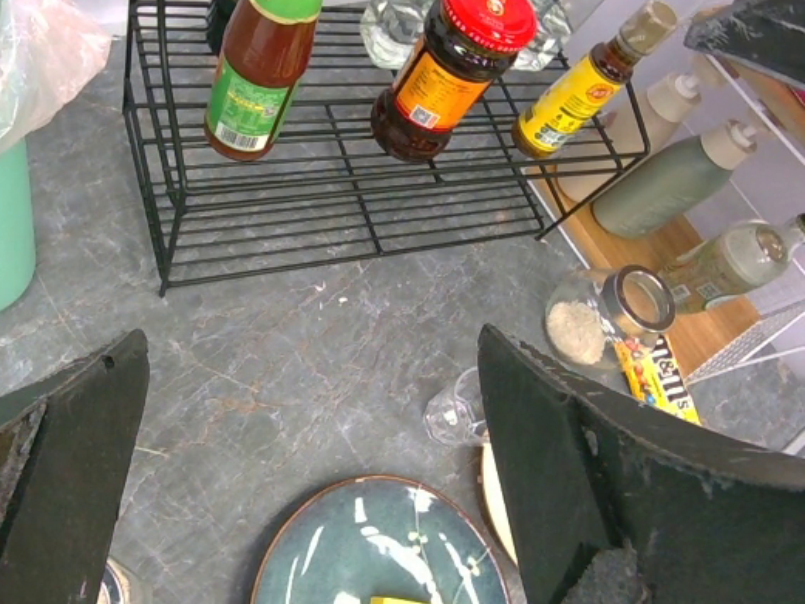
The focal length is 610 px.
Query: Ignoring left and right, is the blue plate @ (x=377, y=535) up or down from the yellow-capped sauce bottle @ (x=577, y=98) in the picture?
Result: Down
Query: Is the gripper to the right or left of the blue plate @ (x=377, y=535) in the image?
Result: Left
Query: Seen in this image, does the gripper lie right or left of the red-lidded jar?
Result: Left
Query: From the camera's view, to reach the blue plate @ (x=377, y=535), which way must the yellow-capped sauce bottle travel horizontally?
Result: Left
